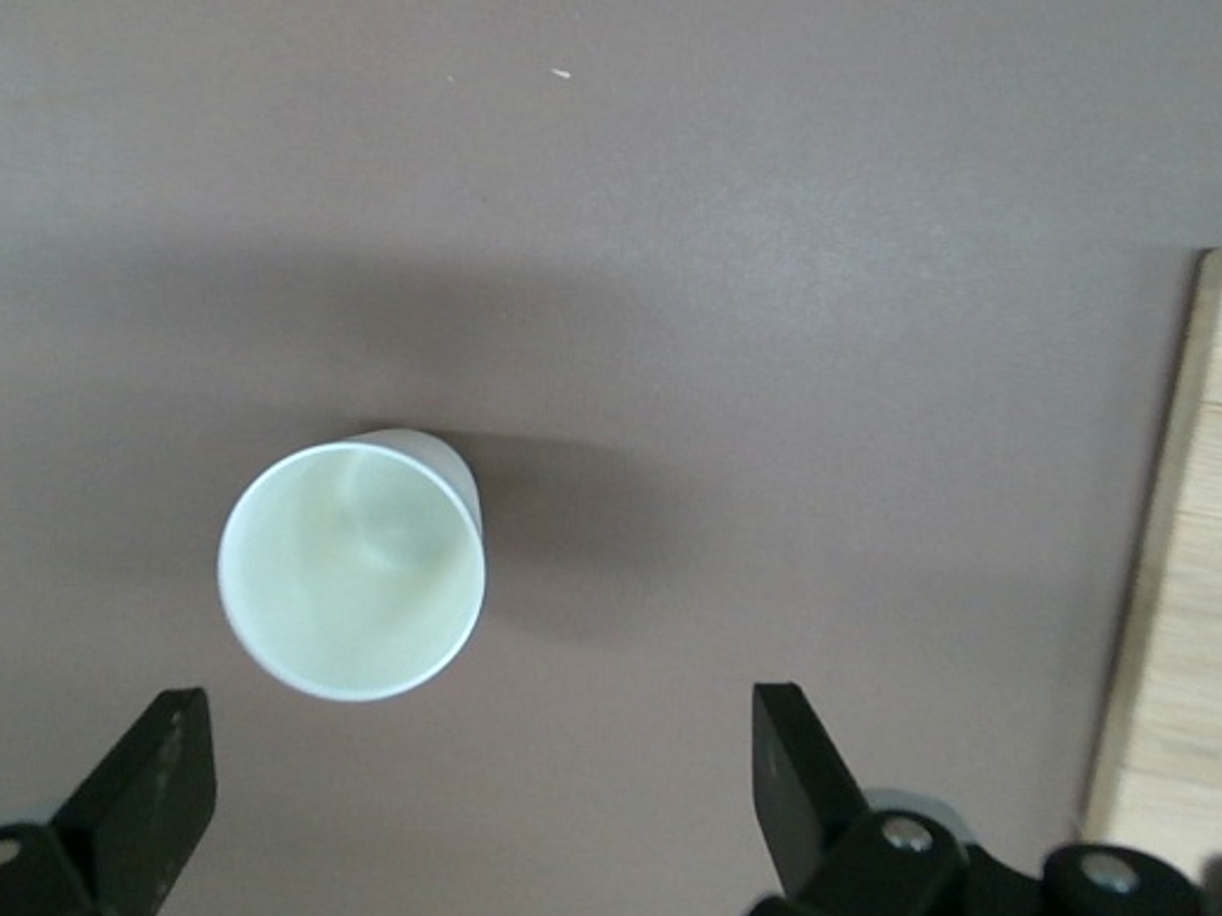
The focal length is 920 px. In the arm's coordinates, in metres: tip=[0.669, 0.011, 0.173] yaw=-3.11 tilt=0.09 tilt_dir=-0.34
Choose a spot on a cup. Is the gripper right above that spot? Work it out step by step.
Cup: at (354, 539)
Going straight down, the gripper lands at: (549, 488)
Gap right in the picture ≈ -0.073 m
Gap up in the picture ≈ -0.019 m
Picture right, in the arm's axes = (cos(yaw), sin(yaw)) = (cos(-3.11), sin(-3.11)) = (-1.000, -0.032)
Picture up, in the arm's axes = (-sin(yaw), cos(yaw)) = (0.032, -1.000)
Move = gap right × picture right + gap up × picture up = -0.073 × (-1.000, -0.032) + (-0.019) × (0.032, -1.000) = (0.072, 0.021) m
New position = tip + move = (0.669, 0.011) + (0.072, 0.021) = (0.741, 0.032) m
Distance to move = √(0.072² + 0.021²) = 0.075 m
Lined up (within 0.02 m)? 0.075 ≥ 0.02, so no
